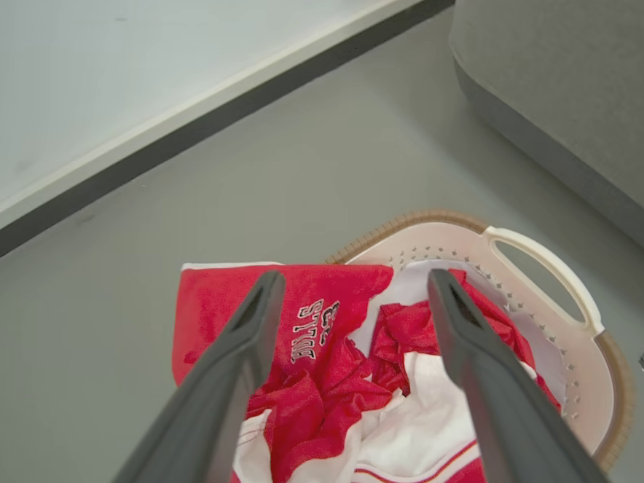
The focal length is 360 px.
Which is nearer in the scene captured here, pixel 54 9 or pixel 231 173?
pixel 54 9

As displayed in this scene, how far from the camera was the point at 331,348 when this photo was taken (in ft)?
1.044

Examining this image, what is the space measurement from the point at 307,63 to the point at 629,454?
2.213ft

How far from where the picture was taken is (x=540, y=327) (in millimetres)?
295

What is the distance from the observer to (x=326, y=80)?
2.051 ft

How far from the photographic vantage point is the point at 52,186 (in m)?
0.501

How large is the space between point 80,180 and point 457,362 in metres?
0.585

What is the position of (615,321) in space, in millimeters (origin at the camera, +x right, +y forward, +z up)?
(353, 390, -96)

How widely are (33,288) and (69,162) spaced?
0.595ft

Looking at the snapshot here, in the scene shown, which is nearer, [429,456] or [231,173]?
[429,456]

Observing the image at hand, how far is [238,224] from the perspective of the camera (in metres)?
0.511

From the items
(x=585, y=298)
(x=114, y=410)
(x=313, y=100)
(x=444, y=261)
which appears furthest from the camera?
(x=313, y=100)

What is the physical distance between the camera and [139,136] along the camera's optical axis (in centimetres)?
52.2

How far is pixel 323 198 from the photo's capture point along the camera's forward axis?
515mm

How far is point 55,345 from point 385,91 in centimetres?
60.7

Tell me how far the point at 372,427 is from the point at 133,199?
473 millimetres

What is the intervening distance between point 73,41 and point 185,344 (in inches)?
14.84

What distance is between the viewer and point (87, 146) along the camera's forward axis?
0.501m

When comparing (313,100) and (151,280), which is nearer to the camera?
(151,280)

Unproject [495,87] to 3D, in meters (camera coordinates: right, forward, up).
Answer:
(0.209, 0.413, 0.185)

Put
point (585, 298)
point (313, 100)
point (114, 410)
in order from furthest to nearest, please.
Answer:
1. point (313, 100)
2. point (114, 410)
3. point (585, 298)

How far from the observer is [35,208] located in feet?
1.672

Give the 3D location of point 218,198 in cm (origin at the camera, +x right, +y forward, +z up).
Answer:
(-15.1, 53.7, 6.3)
